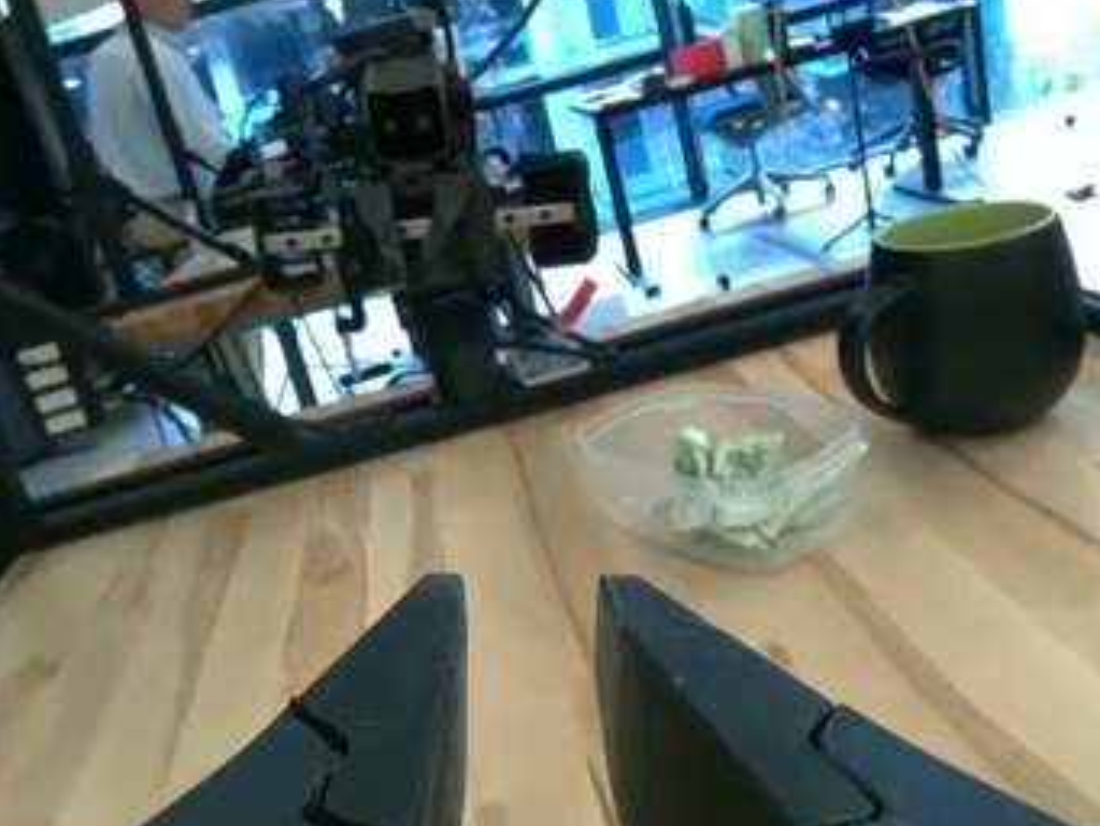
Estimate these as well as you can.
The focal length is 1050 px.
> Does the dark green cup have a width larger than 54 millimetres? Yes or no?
yes
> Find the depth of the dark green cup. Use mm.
506
